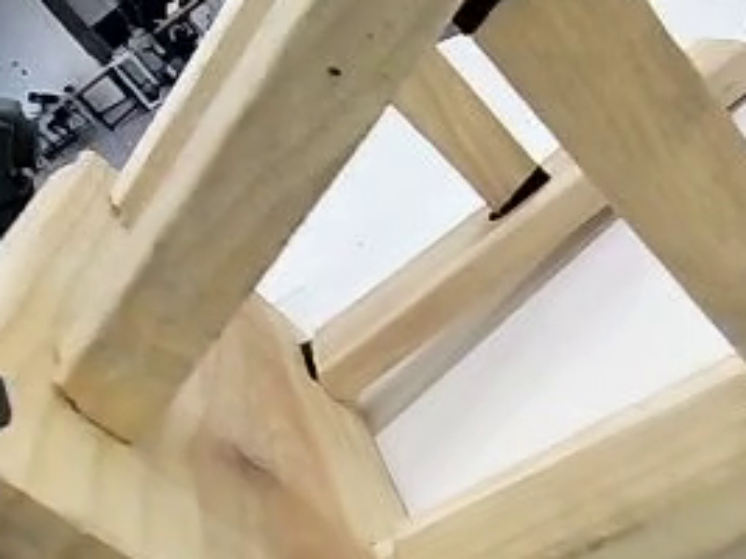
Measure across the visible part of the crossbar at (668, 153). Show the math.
True size: about 2.5 cm
Edges: (606, 198), (729, 110)
Apparent size = sqrt((729 - 606)^2 + (198 - 110)^2) = 151 px
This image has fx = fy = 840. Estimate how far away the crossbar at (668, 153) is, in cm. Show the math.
Distance = focal length * true size / apparent size = 840 * 2.5 / 151 = 13.9 cm
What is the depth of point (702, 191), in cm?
14.6
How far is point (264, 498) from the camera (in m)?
0.172
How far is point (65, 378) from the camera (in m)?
0.143
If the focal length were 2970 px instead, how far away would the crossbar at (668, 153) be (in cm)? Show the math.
Distance = focal length * true size / apparent size = 2970 * 2.5 / 151 = 49.2 cm
